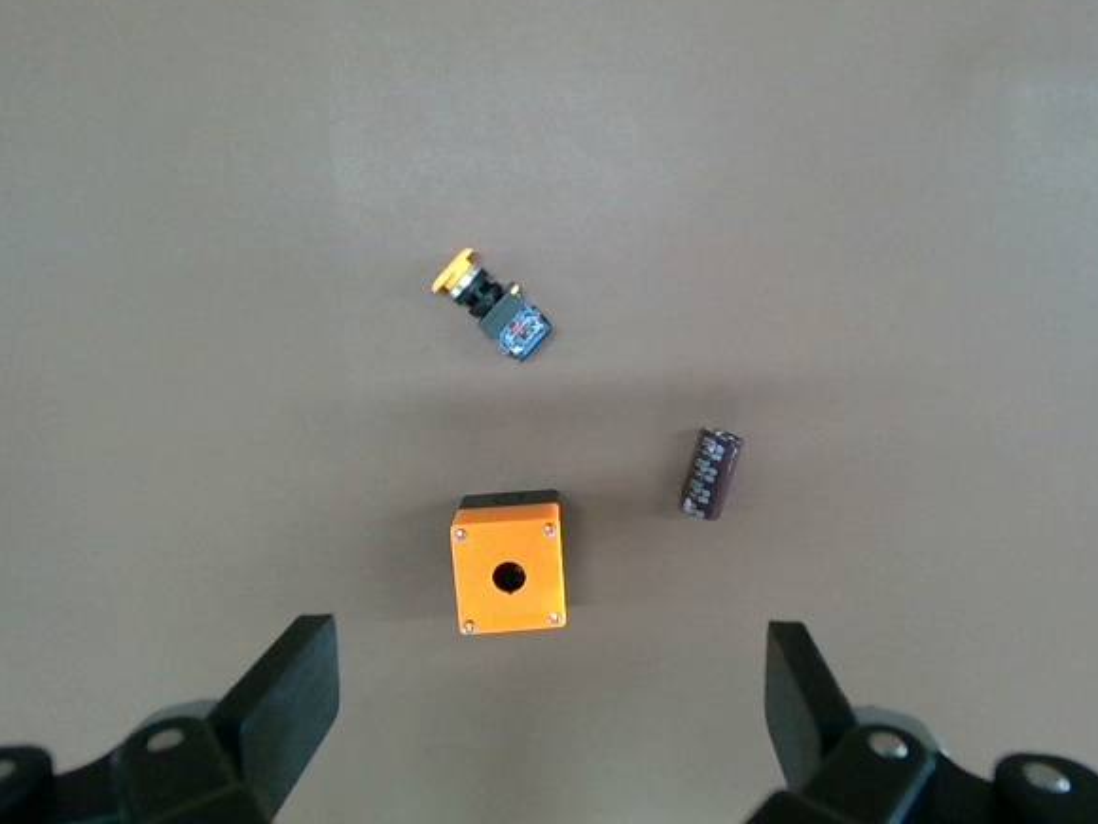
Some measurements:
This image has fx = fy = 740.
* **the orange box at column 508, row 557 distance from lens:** 48.3 cm
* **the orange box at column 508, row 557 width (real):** 7.2 cm
